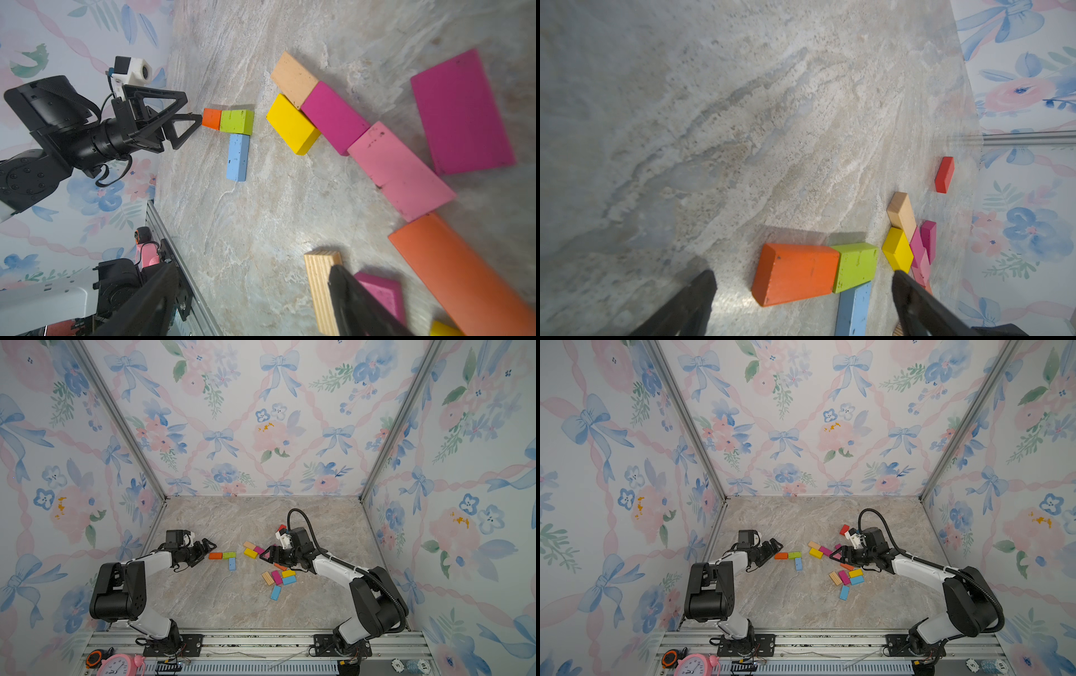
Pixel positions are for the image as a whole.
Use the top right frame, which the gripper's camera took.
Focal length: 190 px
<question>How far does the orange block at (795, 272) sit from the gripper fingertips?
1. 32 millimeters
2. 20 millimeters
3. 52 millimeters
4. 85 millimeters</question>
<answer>2. 20 millimeters</answer>
